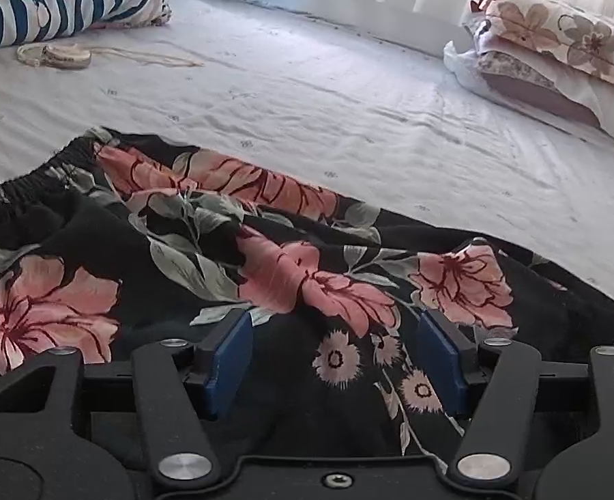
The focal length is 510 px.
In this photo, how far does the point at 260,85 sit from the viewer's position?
673mm

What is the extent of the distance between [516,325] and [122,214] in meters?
0.238

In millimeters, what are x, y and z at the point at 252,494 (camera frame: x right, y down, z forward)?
(-7, 31, 59)

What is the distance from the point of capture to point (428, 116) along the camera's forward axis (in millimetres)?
798

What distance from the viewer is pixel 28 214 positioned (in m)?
0.234

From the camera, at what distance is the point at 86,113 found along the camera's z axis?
432 millimetres

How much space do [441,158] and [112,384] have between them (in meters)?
0.560

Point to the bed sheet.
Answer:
(340, 107)

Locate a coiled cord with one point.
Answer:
(57, 56)

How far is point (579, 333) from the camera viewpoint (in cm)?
30.1

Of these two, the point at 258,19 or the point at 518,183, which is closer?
the point at 518,183

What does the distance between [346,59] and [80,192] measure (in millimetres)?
972

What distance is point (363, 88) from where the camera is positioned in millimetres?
870

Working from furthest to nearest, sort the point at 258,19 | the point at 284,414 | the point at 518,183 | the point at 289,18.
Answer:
the point at 289,18, the point at 258,19, the point at 518,183, the point at 284,414

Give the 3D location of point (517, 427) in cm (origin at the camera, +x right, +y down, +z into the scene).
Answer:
(3.1, 2.8, 7.0)

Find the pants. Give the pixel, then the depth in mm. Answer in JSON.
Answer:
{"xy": [217, 257], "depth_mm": 284}

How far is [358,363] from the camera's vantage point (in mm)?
218

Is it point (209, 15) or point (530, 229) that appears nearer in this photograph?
point (530, 229)

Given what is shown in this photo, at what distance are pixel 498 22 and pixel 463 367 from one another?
1.268 m

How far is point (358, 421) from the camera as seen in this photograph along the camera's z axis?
0.202m
